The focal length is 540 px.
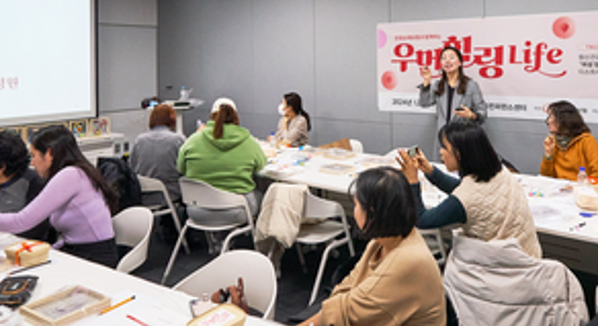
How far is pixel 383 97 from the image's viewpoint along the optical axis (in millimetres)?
6027

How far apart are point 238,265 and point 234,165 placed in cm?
186

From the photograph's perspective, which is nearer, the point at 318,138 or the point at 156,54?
the point at 318,138

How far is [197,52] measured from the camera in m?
8.08

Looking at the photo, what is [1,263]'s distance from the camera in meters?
2.46

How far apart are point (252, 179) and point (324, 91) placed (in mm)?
2673

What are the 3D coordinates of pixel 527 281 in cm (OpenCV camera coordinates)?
(91, 47, 206)

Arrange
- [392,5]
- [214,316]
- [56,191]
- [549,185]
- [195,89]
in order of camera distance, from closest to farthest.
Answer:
[214,316], [56,191], [549,185], [392,5], [195,89]

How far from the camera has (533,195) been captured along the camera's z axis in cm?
342

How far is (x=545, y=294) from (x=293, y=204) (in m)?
1.83

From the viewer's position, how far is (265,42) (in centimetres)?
721

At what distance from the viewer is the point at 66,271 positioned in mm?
2360

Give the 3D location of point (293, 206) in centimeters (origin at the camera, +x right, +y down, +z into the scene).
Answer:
(-2, 28, 358)

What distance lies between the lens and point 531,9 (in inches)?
192

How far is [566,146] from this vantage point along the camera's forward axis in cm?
393

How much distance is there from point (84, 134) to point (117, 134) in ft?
1.66

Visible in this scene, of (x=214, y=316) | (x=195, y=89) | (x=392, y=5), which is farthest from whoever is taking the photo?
(x=195, y=89)

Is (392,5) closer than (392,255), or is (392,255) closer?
(392,255)

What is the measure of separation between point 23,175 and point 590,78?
4431 millimetres

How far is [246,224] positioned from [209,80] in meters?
4.37

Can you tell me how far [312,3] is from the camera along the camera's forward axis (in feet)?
21.6

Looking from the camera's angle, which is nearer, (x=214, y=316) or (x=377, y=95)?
(x=214, y=316)

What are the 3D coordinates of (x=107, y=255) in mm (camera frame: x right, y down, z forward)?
(-1044, 513, 3106)
